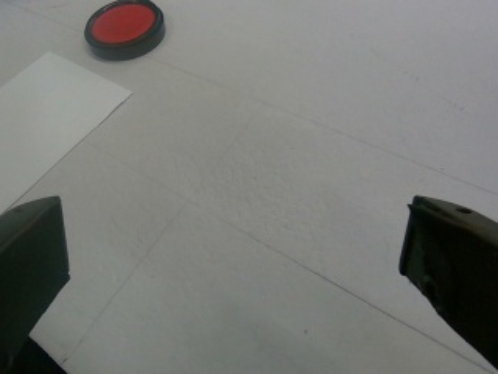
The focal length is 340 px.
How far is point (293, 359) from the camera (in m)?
0.156
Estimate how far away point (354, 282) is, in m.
0.170
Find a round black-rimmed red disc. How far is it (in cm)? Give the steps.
Location: (125, 27)
Endpoints: (86, 30), (164, 30)
Apparent span = 164 - 86 = 78 px
Physical span ~ 6.8 cm
Distance = focal length * physical span / apparent span = 340 * 6.8 / 78 = 29.6 cm
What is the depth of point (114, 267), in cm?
18.8
